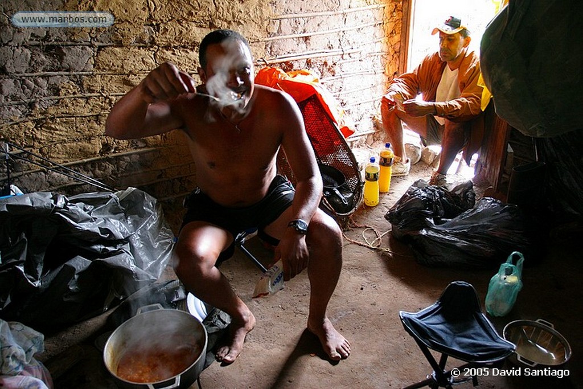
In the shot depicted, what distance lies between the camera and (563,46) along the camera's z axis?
1.33m

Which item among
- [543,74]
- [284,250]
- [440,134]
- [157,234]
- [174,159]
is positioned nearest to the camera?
[543,74]

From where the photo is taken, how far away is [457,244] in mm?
2885

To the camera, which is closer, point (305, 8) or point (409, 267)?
point (409, 267)

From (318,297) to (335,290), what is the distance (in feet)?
1.72

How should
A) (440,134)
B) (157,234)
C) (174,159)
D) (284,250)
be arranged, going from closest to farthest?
1. (284,250)
2. (157,234)
3. (174,159)
4. (440,134)

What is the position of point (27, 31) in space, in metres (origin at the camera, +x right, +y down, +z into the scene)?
(-1.74, -1.07, 2.74)

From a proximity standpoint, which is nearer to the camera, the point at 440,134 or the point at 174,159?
the point at 174,159

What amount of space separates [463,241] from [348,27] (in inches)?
99.1

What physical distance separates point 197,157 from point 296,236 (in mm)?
786

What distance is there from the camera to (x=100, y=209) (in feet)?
8.87

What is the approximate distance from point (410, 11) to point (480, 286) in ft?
10.4

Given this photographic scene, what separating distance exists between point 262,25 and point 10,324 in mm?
2911

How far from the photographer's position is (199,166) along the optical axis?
243 cm

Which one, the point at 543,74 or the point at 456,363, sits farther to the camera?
the point at 456,363

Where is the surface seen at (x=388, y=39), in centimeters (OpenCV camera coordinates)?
(108, -173, 465)

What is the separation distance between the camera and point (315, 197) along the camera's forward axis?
2250 mm

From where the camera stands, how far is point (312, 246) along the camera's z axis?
221 centimetres

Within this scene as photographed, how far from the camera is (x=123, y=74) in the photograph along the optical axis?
3.15 metres

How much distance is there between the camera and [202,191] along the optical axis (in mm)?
2455

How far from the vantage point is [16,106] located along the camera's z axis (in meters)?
2.83

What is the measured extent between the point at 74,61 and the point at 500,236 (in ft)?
10.6

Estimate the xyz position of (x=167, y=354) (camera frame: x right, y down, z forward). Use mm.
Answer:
(-608, 781, 2029)
